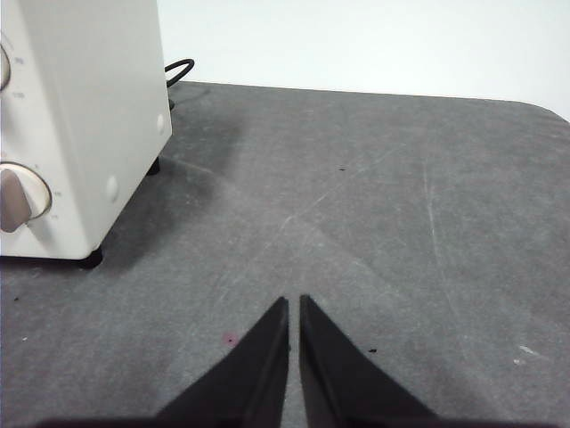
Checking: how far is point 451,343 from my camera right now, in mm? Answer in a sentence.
From the viewpoint of this photo, point 451,343 is 257 mm away.
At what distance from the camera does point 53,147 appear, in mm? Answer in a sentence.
From the lens, point 53,147 is about 218 mm away.
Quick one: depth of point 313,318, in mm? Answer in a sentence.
Looking through the camera, point 313,318 is about 102 mm away.
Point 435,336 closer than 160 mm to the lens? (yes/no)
No.
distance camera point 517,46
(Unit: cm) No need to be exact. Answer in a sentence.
Point 517,46 is at a depth of 63 cm.
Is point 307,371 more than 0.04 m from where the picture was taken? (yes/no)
Yes.
